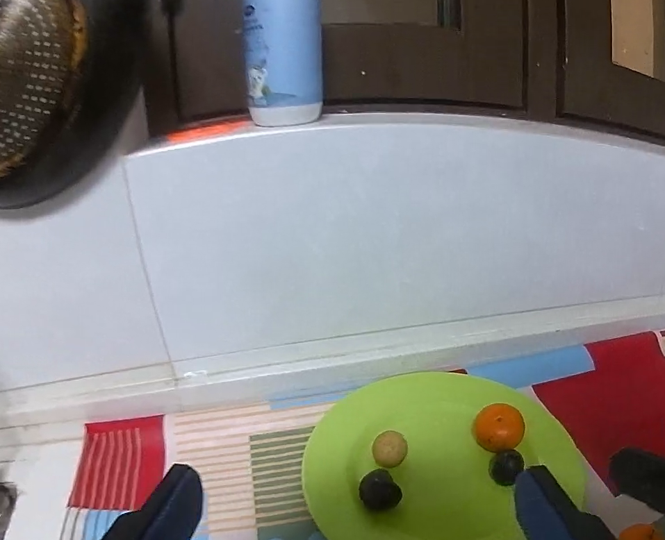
Input: Can you tell how far point [660, 66] is from the camera?
Output: Approximately 396 mm.
Input: Need depth of point [21, 137] from the camera.
Output: Approximately 228 mm.
Input: How much distance separates the camera from point [53, 210]?
Output: Approximately 290 mm.
Input: Tell me if point [591, 532] is farther away than point [414, 496].
Output: No.
Input: Between point [414, 496] and point [53, 210], what's the distance?
Output: Approximately 359 mm.
Input: I want to know how far point [312, 373] is from the camera.
Output: Approximately 373 mm.
